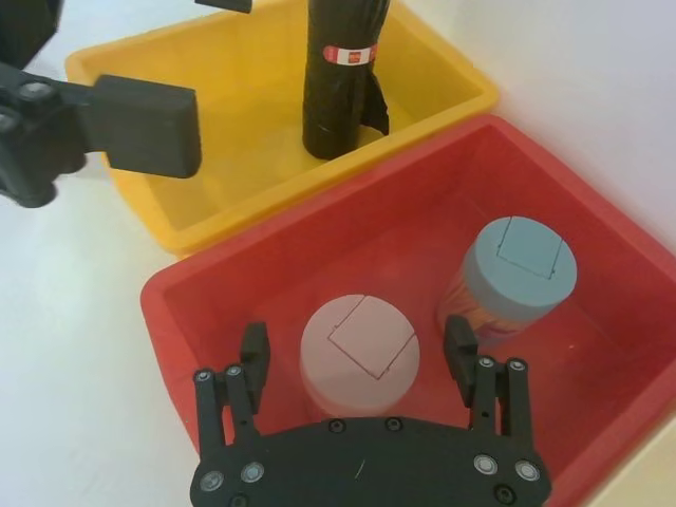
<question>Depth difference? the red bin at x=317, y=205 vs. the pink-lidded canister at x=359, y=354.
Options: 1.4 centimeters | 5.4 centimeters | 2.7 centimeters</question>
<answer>5.4 centimeters</answer>
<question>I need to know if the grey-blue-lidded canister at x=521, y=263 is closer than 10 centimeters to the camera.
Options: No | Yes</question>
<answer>No</answer>
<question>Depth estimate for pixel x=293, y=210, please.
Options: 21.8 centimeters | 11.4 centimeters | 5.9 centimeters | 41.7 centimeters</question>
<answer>21.8 centimeters</answer>
